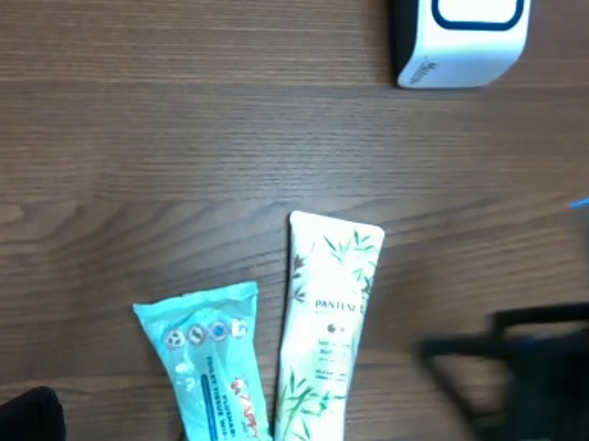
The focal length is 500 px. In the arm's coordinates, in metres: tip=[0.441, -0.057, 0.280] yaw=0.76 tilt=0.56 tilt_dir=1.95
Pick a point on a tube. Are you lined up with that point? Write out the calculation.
Tube: pixel (334, 254)
Going straight down, the gripper lands at: (229, 309)
Offset right in the image ≈ 0.077 m
Offset up in the image ≈ 0.040 m
Image right, in the arm's axes = (cos(yaw), sin(yaw)) = (cos(0.76), sin(0.76)) = (0.725, 0.689)
Image up, in the arm's axes = (-sin(yaw), cos(yaw)) = (-0.689, 0.725)
Move = offset right * image right + offset up * image up = 0.077 * (0.725, 0.689) + 0.040 * (-0.689, 0.725) = (0.028, 0.082) m
New position = tip + move = (0.441, -0.057) + (0.028, 0.082) = (0.469, 0.025) m
Length of the move = sqrt(0.028^2 + 0.082^2) = 0.087 m
Lined up (within 0.02 m)? 0.087 >= 0.02, so no
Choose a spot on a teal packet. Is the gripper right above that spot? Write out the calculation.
Teal packet: pixel (199, 324)
Going straight down, the gripper lands at: (229, 309)
Offset right in the image ≈ -0.021 m
Offset up in the image ≈ -0.010 m
Image right, in the arm's axes = (cos(yaw), sin(yaw)) = (cos(0.76), sin(0.76)) = (0.725, 0.689)
Image up, in the arm's axes = (-sin(yaw), cos(yaw)) = (-0.689, 0.725)
Move = offset right * image right + offset up * image up = -0.021 * (0.725, 0.689) + (-0.010) * (-0.689, 0.725) = (-0.008, -0.022) m
New position = tip + move = (0.441, -0.057) + (-0.008, -0.022) = (0.433, -0.079) m
Length of the move = sqrt((-0.008)^2 + (-0.022)^2) = 0.023 m
Lined up (within 0.02 m)? 0.023 >= 0.02, so no
